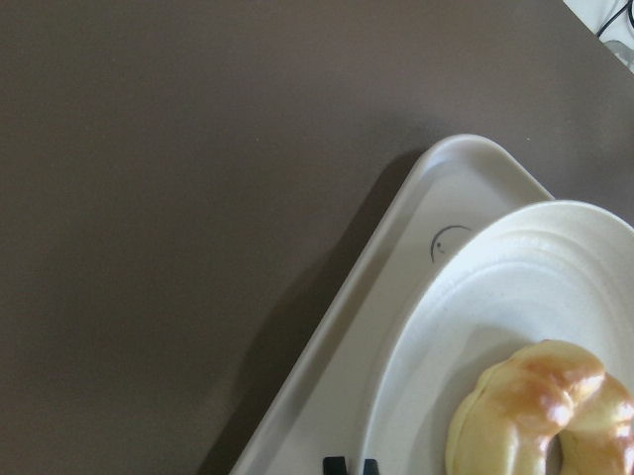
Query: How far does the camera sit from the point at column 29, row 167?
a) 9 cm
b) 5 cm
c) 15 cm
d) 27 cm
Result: c)
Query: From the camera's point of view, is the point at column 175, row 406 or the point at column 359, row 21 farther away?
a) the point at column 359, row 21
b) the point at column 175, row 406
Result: a)
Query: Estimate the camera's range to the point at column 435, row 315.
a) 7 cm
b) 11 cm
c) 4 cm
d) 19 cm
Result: d)
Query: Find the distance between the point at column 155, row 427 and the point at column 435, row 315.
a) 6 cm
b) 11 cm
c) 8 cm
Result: b)
